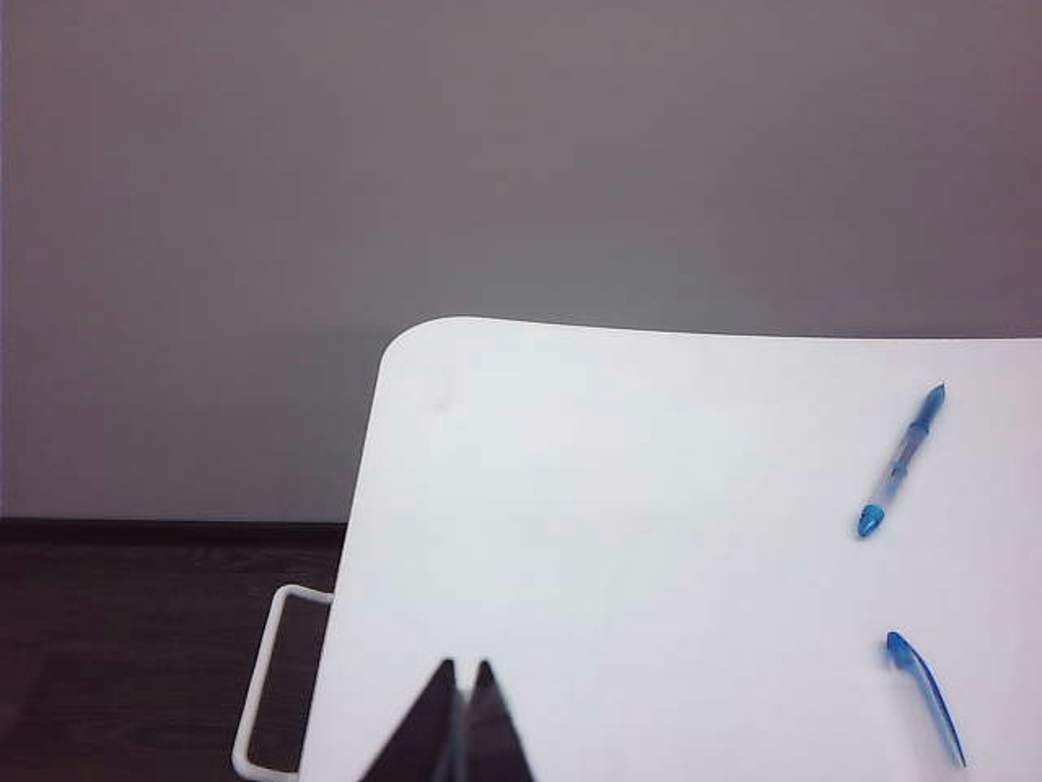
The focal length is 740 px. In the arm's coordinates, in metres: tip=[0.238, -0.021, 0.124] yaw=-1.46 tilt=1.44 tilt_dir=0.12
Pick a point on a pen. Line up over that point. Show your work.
Pen: pixel (904, 461)
Going straight down, the gripper lands: below the picture
Error right in the picture ~ 0.197 m
Error up in the picture ~ 0.241 m
Picture right, in the arm's axes = (cos(yaw), sin(yaw)) = (cos(-1.46), sin(-1.46)) = (0.111, -0.994)
Picture up, in the arm's axes = (-sin(yaw), cos(yaw)) = (0.994, 0.111)
Move = error right * picture right + error up * picture up = 0.197 * (0.111, -0.994) + 0.241 * (0.994, 0.111) = (0.261, -0.169) m
Goal = tip + move = (0.238, -0.021) + (0.261, -0.169) = (0.499, -0.190) m
Distance to move = sqrt(0.261**2 + (-0.169)**2) = 0.311 m
Lined up to begin with (within 0.02 m)? 0.311 >= 0.02, so no
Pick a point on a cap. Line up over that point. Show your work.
Cap: pixel (923, 693)
Going straight down, the gripper lands: below the picture
Error right in the picture ~ 0.157 m
Error up in the picture ~ 0.113 m
Picture right, in the arm's axes = (cos(yaw), sin(yaw)) = (cos(-1.46), sin(-1.46)) = (0.111, -0.994)
Picture up, in the arm's axes = (-sin(yaw), cos(yaw)) = (0.994, 0.111)
Move = error right * picture right + error up * picture up = 0.157 * (0.111, -0.994) + 0.113 * (0.994, 0.111) = (0.130, -0.144) m
Goal = tip + move = (0.238, -0.021) + (0.130, -0.144) = (0.368, -0.165) m
Distance to move = sqrt(0.130**2 + (-0.144)**2) = 0.194 m
Lined up to begin with (within 0.02 m)? 0.194 >= 0.02, so no
